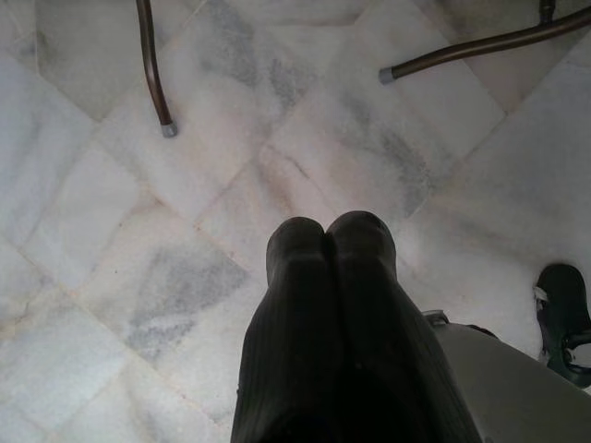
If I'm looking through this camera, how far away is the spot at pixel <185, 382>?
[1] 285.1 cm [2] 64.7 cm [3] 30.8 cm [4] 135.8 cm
2
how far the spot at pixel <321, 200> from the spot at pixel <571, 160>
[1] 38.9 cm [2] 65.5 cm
1
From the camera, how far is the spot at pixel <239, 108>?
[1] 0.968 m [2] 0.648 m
2
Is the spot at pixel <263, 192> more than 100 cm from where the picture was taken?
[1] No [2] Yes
1
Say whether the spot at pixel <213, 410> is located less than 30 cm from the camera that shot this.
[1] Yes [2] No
2
